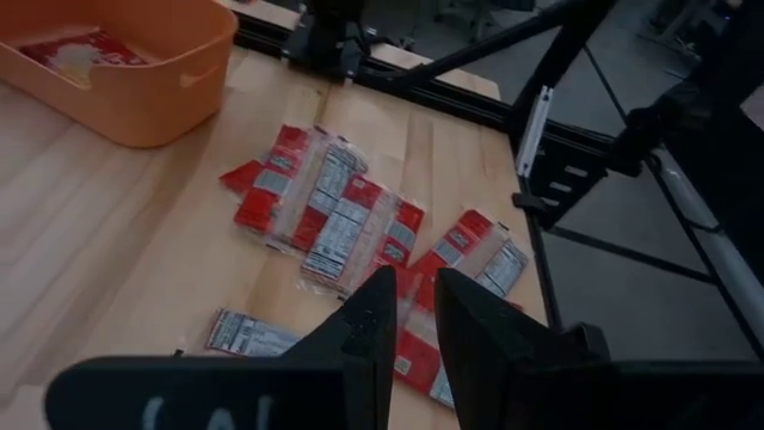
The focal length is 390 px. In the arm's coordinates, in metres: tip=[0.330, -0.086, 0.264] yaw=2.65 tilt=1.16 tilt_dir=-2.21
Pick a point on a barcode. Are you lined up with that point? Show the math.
Barcode: at (271, 180)
Going straight down, the gripper lands: below the image
Offset right in the image ≈ -0.072 m
Offset up in the image ≈ 0.274 m
Image right, in the arm's axes = (cos(yaw), sin(yaw)) = (cos(2.65), sin(2.65)) = (-0.882, 0.472)
Image up, in the arm's axes = (-sin(yaw), cos(yaw)) = (-0.472, -0.882)
Move = offset right · image right + offset up · image up = -0.072 · (-0.882, 0.472) + 0.274 · (-0.472, -0.882) = (-0.066, -0.276) m
New position = tip + move = (0.330, -0.086) + (-0.066, -0.276) = (0.264, -0.362) m
Distance to move = √((-0.066)² + (-0.276)²) = 0.284 m
Lined up (within 0.02 m)? 0.284 ≥ 0.02, so no
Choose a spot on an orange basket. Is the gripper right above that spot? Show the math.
Orange basket: at (141, 103)
Going straight down, the gripper lands: below the image
Offset right in the image ≈ -0.214 m
Offset up in the image ≈ 0.295 m
Image right, in the arm's axes = (cos(yaw), sin(yaw)) = (cos(2.65), sin(2.65)) = (-0.882, 0.472)
Image up, in the arm's axes = (-sin(yaw), cos(yaw)) = (-0.472, -0.882)
Move = offset right · image right + offset up · image up = -0.214 · (-0.882, 0.472) + 0.295 · (-0.472, -0.882) = (0.050, -0.361) m
New position = tip + move = (0.330, -0.086) + (0.050, -0.361) = (0.380, -0.447) m
Distance to move = √(0.050² + (-0.361)²) = 0.364 m
Lined up (within 0.02 m)? 0.364 ≥ 0.02, so no
